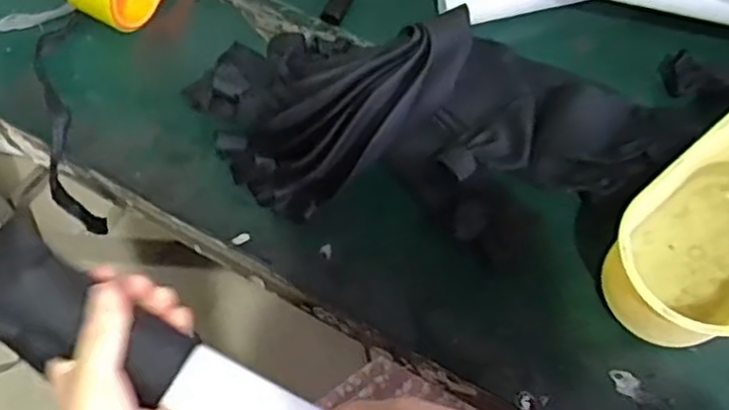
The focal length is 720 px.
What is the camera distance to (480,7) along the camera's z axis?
0.880m

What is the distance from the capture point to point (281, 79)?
2.461 ft

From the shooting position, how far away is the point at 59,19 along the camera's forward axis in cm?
83.3

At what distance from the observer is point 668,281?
69.8cm

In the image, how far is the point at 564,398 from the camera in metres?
0.643

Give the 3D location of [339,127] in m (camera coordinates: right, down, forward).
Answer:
(-0.025, -0.074, 0.704)

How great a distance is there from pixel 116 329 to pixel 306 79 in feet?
1.326

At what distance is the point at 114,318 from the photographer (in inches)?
15.82

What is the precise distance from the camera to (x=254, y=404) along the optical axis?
43.5 centimetres

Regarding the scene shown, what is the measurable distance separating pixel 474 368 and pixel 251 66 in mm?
386

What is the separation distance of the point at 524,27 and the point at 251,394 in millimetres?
611

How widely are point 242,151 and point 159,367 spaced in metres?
0.336

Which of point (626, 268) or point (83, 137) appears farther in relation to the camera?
point (83, 137)

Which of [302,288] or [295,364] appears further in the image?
[295,364]

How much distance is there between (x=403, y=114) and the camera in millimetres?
729

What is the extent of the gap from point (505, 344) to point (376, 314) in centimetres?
12.5

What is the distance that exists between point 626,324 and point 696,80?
1.007 feet

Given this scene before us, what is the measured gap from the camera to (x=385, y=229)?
714 millimetres

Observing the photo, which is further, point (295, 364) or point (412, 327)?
point (295, 364)

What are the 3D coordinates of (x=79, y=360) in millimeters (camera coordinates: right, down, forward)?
(-167, 91, 404)

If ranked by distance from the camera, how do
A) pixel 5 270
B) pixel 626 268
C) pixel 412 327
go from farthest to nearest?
pixel 412 327, pixel 626 268, pixel 5 270

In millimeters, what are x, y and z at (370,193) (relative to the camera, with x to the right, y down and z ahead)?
(4, -11, 720)

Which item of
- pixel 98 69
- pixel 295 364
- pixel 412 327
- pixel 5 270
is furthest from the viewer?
pixel 295 364
